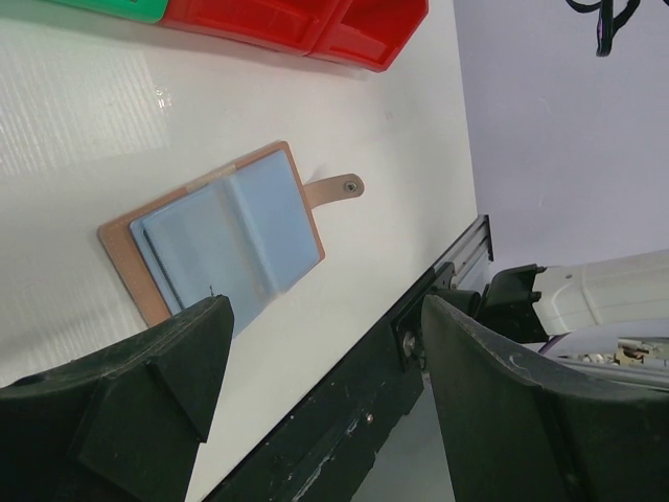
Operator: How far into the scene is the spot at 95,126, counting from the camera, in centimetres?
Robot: 20.7 cm.
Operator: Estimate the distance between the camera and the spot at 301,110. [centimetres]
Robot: 33.9 cm.
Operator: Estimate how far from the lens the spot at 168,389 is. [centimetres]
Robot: 9.4 cm.
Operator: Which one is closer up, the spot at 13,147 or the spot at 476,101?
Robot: The spot at 13,147.
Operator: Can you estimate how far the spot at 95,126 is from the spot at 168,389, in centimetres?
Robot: 17.2 cm.
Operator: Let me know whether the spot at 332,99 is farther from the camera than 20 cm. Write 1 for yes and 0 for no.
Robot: 1
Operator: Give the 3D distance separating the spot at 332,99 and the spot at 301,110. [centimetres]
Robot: 5.0 cm.
